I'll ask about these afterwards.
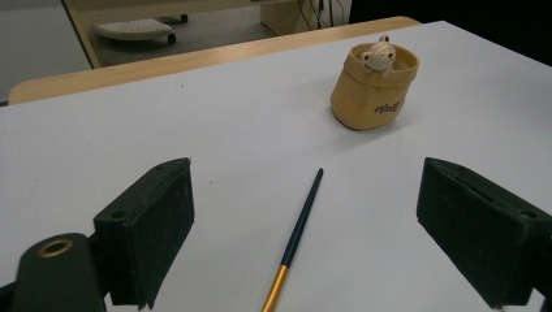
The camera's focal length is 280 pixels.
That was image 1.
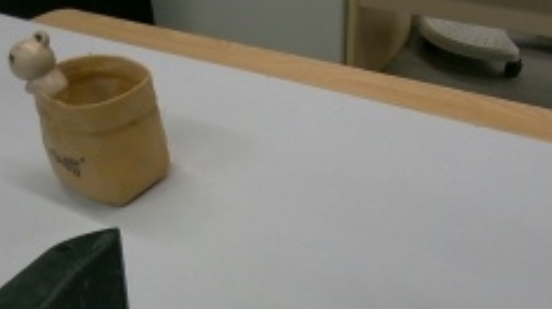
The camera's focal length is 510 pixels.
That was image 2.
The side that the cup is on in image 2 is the left.
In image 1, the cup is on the right.
